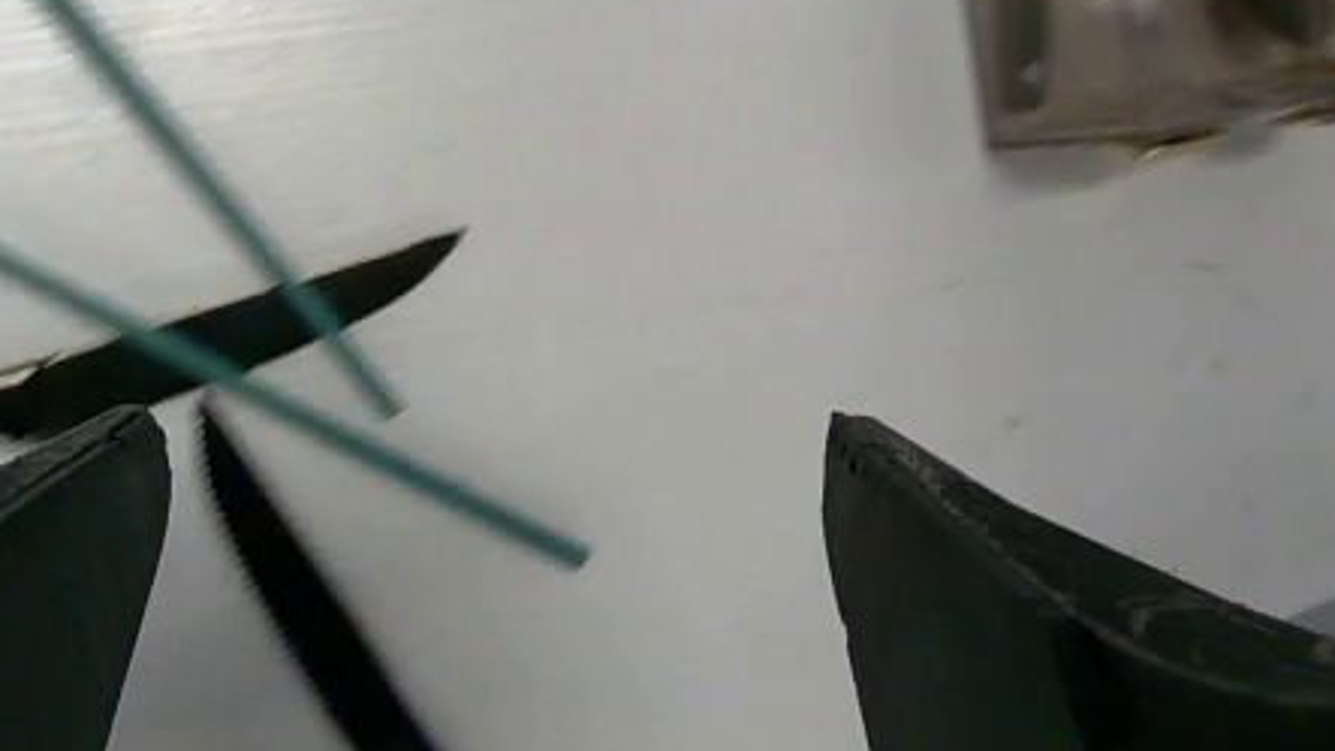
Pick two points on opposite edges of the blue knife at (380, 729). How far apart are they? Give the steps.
Physical span ~ 1.8 cm
Edges: (350, 750), (410, 710)
Span in pixels = sqrt((410 - 350)**2 + (750 - 710)**2) = 72 px
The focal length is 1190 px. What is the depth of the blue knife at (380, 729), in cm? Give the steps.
Depth = focal length * physical span / span in pixels = 1190 * 1.8 / 72 = 29.8 cm
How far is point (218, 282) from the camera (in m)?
0.287
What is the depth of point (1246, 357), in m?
0.430
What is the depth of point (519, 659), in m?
0.323
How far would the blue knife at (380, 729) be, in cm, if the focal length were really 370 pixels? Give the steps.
Depth = focal length * physical span / span in pixels = 370 * 1.8 / 72 = 9.2 cm
